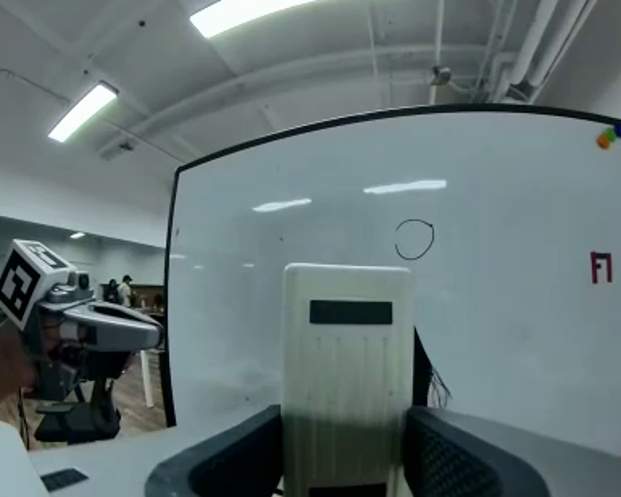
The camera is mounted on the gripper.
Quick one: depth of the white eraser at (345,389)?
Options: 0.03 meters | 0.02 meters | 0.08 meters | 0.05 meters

0.08 meters

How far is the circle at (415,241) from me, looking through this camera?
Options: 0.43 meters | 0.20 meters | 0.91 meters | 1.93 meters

0.43 meters

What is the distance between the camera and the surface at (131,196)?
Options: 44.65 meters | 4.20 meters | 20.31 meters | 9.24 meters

4.20 meters

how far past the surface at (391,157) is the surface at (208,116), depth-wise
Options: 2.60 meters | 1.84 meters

2.60 meters

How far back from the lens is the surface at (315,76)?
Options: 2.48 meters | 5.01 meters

2.48 meters

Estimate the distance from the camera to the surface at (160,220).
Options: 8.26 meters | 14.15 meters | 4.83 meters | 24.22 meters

4.83 meters

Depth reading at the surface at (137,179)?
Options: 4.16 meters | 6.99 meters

4.16 meters

